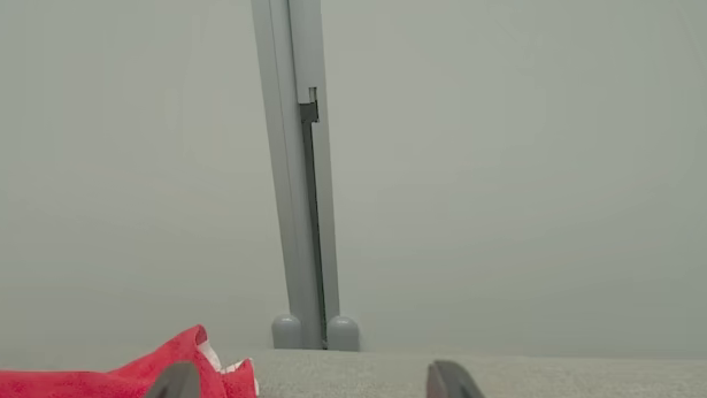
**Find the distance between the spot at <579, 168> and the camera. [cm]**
59.8 cm

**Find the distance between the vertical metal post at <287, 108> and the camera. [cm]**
63.2 cm

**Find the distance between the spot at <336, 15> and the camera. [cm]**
59.7 cm

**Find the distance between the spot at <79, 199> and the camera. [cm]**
68.6 cm

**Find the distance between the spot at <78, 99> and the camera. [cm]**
65.4 cm

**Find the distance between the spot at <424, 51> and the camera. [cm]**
59.3 cm

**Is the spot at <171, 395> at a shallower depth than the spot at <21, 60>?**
Yes

